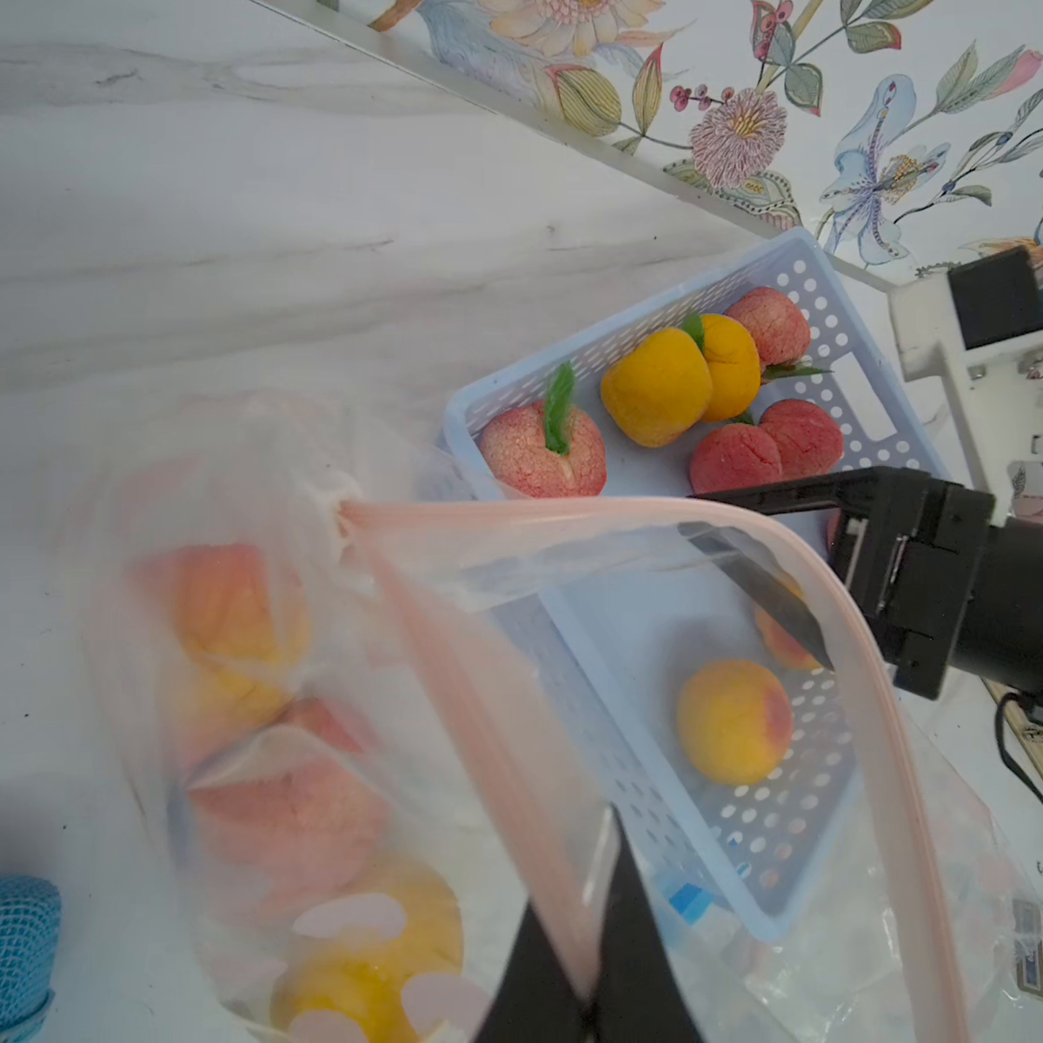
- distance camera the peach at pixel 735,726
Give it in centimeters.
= 29.9
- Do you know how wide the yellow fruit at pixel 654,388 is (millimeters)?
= 60
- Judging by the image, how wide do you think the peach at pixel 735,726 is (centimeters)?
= 6.0
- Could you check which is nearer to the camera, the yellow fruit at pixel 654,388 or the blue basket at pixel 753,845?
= blue basket
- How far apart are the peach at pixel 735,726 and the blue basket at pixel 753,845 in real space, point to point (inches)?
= 2.0
